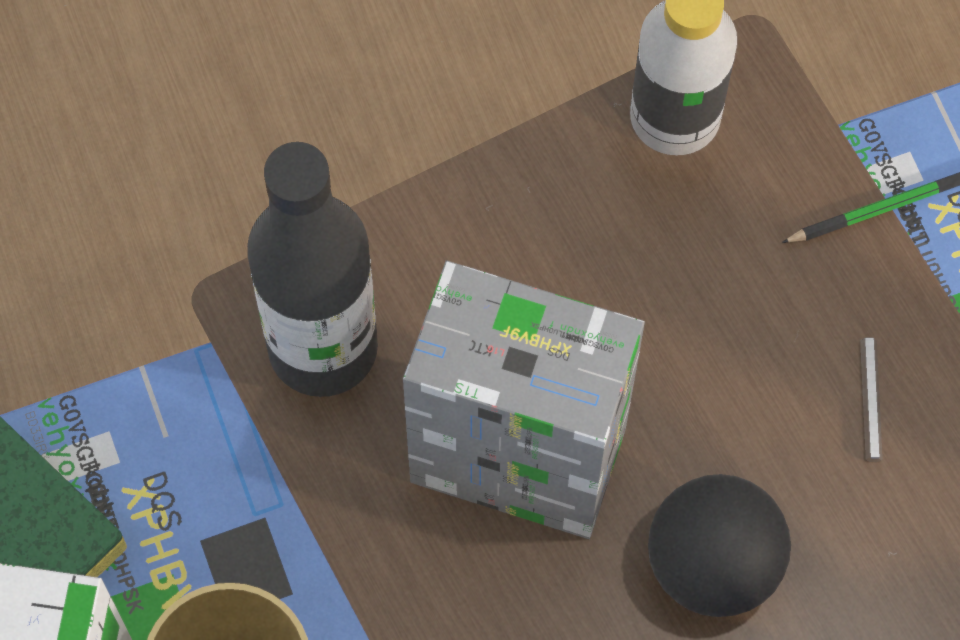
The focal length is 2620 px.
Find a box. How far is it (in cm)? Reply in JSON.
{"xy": [519, 398], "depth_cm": 123.3}
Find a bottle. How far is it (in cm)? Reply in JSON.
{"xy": [682, 74], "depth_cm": 137.1}
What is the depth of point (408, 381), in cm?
123.8
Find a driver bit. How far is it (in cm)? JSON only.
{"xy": [871, 399], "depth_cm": 140.2}
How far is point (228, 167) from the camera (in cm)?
246.4
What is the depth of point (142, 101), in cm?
248.8
